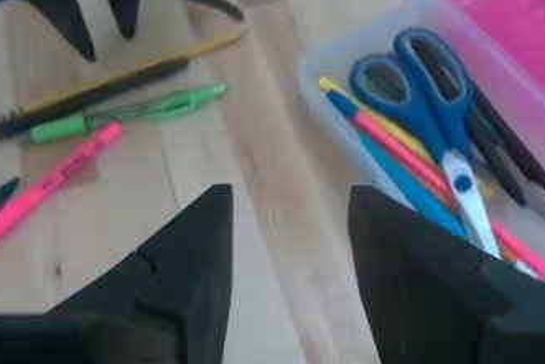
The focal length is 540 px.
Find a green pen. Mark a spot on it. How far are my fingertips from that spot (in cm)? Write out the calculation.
Where the fingertips would meet: at (293, 204), depth ≈ 10.9 cm
Green pen: at (180, 102), depth ≈ 36.7 cm
Forward = object depth − fingertip depth = 36.7 − 10.9 = 25.8 cm
Right of the fingertips ≈ -5.3 cm
Down from the fingertips ≈ -2.6 cm
Distance = √(forward² + right² + down²) = √(25.8² + (-5.3)² + (-2.6)²) = 26.5 cm
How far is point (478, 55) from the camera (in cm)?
37.9
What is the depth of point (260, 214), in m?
0.34
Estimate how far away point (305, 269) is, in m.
0.32
